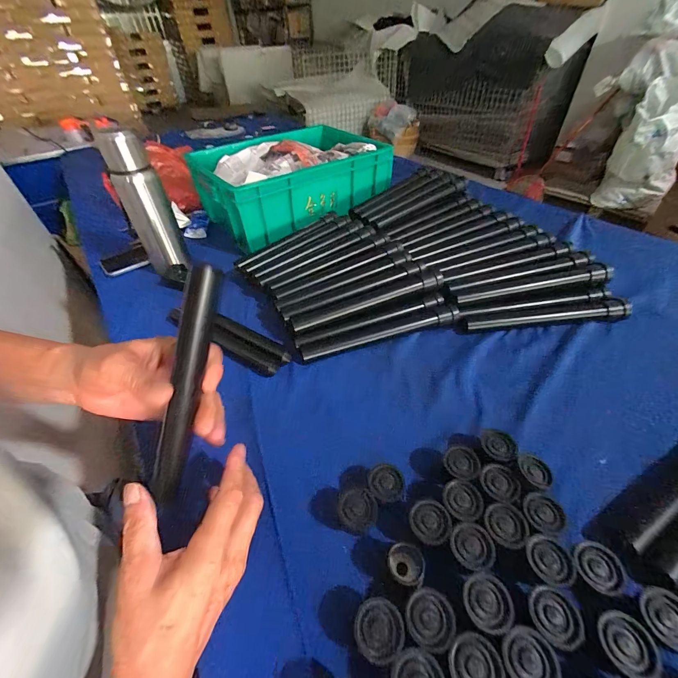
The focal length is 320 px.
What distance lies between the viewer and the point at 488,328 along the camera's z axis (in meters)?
0.476

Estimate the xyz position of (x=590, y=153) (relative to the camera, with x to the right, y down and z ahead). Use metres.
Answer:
(1.692, -1.250, 2.124)

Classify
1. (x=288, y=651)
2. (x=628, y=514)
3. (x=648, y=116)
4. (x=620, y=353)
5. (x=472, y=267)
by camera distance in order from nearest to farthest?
1. (x=288, y=651)
2. (x=628, y=514)
3. (x=620, y=353)
4. (x=472, y=267)
5. (x=648, y=116)

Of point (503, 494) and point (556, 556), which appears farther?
point (503, 494)

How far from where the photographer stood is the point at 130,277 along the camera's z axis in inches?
24.61

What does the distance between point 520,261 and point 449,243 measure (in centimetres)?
12.6

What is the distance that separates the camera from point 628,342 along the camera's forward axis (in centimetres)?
44.5

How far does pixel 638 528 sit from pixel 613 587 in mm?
66

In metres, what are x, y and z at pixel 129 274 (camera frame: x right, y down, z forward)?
(-0.414, -0.128, 0.624)

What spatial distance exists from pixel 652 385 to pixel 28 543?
64.4 cm

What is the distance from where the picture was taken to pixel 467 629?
0.226 meters

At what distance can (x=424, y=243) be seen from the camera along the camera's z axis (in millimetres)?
601

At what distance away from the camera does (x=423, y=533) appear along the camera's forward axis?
27.3 centimetres

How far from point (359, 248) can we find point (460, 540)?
468 millimetres

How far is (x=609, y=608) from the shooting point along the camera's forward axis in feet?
0.759

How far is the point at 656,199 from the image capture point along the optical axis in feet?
5.710

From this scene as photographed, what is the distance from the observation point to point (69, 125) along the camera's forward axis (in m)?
1.315

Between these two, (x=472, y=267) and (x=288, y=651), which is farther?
(x=472, y=267)

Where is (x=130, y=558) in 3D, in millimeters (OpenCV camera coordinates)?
(-145, 153, 220)

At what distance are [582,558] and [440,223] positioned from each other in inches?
22.12

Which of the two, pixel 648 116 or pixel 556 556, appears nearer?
pixel 556 556

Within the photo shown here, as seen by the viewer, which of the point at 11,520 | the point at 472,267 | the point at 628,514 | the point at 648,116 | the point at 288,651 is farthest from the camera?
the point at 648,116

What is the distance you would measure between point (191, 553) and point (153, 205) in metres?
0.559
